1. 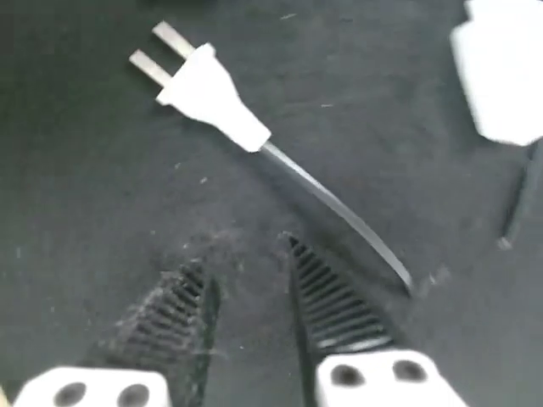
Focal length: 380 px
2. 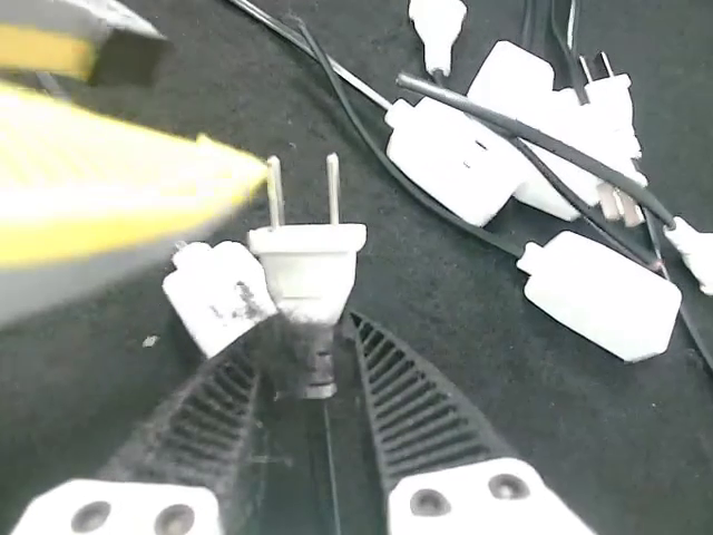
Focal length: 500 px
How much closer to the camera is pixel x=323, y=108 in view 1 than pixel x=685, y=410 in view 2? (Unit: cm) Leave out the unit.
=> 3.8
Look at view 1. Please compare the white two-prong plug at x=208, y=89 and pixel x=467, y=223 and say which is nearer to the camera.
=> white two-prong plug at x=208, y=89
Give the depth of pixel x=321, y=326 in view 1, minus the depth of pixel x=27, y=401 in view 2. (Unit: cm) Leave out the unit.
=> -6.1
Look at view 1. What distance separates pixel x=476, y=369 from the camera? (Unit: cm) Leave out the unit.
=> 23.8
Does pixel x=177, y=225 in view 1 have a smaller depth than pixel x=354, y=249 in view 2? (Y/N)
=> N.
